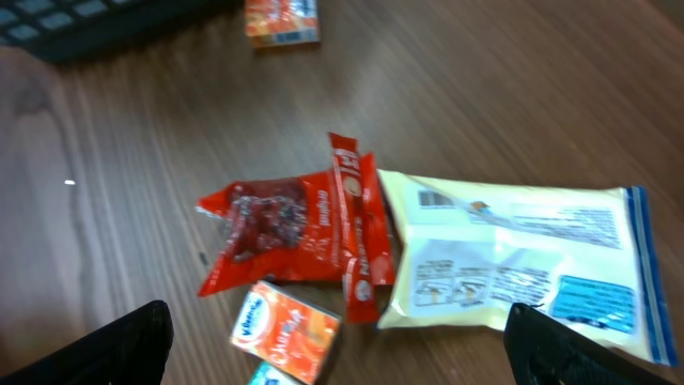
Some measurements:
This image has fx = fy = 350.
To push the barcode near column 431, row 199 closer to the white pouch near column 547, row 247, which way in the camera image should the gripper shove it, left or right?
Right.

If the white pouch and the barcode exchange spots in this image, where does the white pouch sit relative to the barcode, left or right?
Left.

